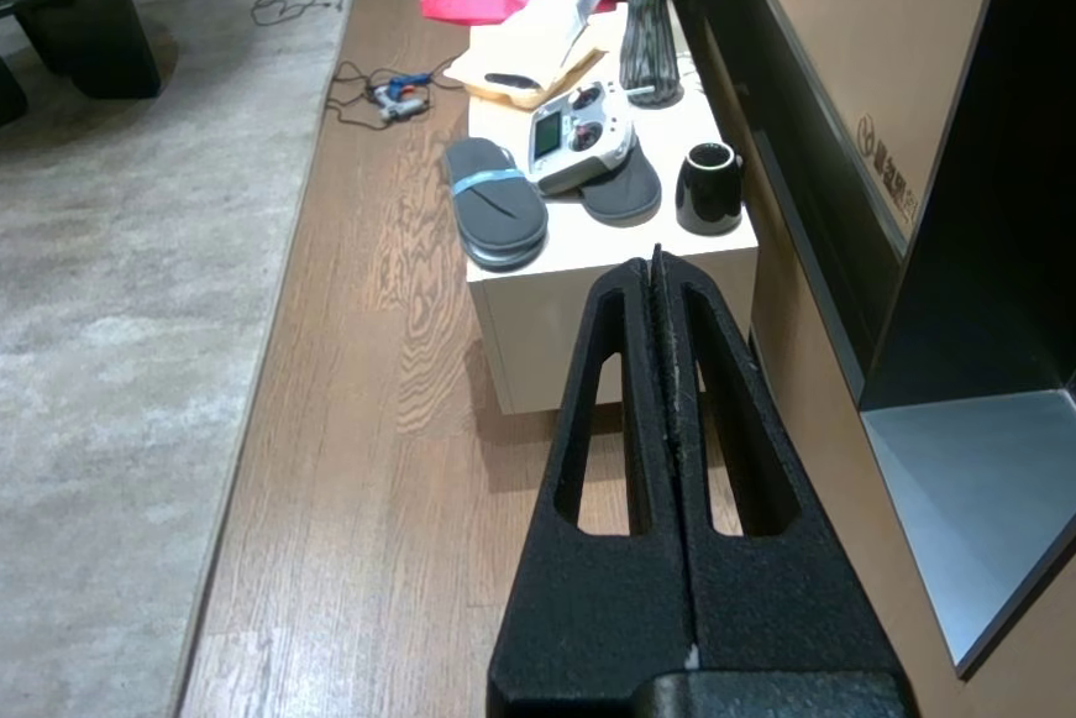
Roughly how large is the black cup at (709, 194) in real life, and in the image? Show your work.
True size ≈ 11.8 cm
Edges: (709, 142), (709, 234)
Size in the image = 234 − 142 = 92 px
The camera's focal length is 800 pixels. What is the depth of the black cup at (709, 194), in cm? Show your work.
Distance from the camera = focal length × true size ÷ size in the image = 800 × 11.8 ÷ 92 = 102.6 cm
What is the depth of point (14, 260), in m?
1.75
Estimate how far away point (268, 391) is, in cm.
144.3
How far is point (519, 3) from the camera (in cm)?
148.8
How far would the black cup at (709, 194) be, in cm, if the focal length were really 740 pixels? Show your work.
Distance from the camera = focal length × true size ÷ size in the image = 740 × 11.8 ÷ 92 = 94.9 cm
